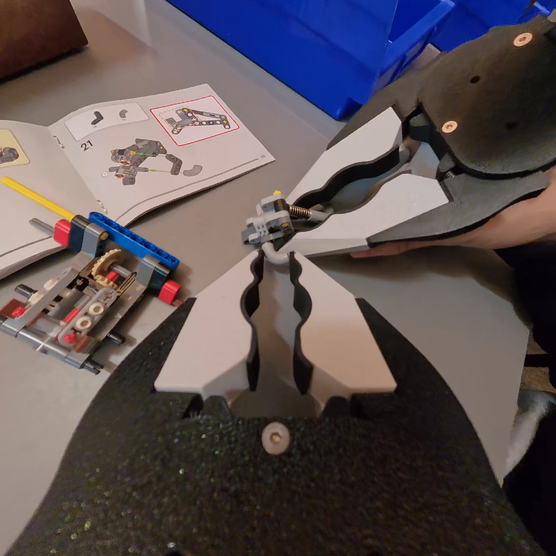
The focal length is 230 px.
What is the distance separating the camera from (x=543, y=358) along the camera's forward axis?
1.376 feet

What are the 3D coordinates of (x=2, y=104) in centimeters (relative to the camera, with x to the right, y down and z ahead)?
(-20.2, -12.8, 17.2)

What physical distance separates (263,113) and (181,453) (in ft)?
0.847

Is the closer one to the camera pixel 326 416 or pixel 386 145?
pixel 326 416

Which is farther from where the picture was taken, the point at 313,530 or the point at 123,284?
the point at 123,284

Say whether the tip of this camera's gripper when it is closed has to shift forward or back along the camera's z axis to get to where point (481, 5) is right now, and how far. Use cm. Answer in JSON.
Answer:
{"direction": "forward", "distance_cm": 16.7}

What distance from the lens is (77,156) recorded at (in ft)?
0.544

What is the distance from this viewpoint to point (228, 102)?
216mm

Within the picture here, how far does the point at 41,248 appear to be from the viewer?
5.19 inches

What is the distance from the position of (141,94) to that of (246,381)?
0.827 ft

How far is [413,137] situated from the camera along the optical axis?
0.428 ft

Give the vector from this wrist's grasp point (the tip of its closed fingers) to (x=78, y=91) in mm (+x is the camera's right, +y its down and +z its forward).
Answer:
(-161, -136, 36)

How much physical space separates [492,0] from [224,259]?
50.6 cm

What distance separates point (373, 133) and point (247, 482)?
16.2 cm

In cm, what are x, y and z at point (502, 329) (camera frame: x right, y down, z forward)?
(17.9, 4.2, 18.6)

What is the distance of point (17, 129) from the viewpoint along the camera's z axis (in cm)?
15.5

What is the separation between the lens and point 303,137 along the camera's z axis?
219 millimetres

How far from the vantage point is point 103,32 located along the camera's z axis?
216 mm

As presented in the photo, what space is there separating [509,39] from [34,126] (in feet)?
0.925

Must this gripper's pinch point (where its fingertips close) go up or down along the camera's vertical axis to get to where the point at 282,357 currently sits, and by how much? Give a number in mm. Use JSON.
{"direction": "down", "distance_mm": 65}

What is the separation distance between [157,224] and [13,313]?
0.282ft

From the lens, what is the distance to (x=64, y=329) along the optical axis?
11.0 centimetres

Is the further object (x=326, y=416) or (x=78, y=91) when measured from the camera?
(x=78, y=91)

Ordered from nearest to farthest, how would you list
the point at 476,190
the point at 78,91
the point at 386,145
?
the point at 476,190
the point at 386,145
the point at 78,91

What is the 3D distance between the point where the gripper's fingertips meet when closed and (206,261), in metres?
0.050

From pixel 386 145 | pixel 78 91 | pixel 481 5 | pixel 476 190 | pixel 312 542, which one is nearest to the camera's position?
pixel 312 542

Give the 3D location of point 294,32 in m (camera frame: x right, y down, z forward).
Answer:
(0.014, -0.209, 0.199)
